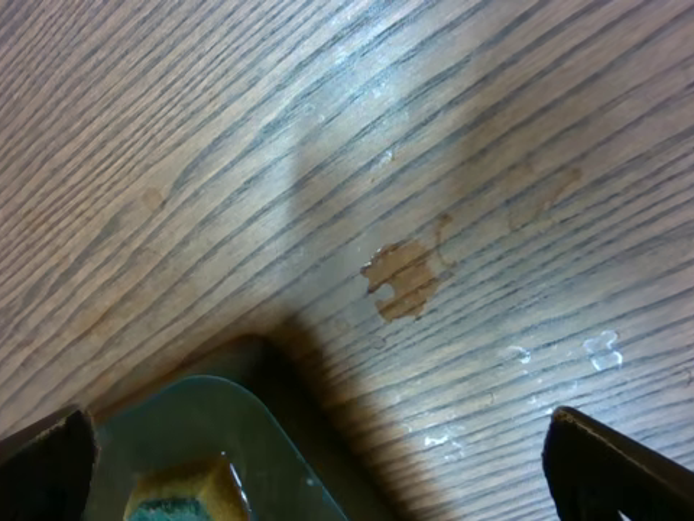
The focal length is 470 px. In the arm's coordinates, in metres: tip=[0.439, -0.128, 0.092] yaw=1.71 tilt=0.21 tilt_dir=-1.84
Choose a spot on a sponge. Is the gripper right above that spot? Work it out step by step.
Sponge: at (181, 491)
Where the gripper would land: (366, 265)
Gap right in the image ≈ -0.079 m
Gap up in the image ≈ -0.109 m
Image right, in the arm's axes = (cos(yaw), sin(yaw)) = (cos(1.71), sin(1.71)) = (-0.139, 0.990)
Image up, in the arm's axes = (-sin(yaw), cos(yaw)) = (-0.990, -0.139)
Move = gap right · image right + gap up · image up = -0.079 · (-0.139, 0.990) + (-0.109) · (-0.990, -0.139) = (0.119, -0.063) m
Goal = tip + move = (0.439, -0.128) + (0.119, -0.063) = (0.558, -0.191) m
Distance to move = √(0.119² + (-0.063)²) = 0.135 m
Lined up (within 0.02 m)? 0.135 ≥ 0.02, so no
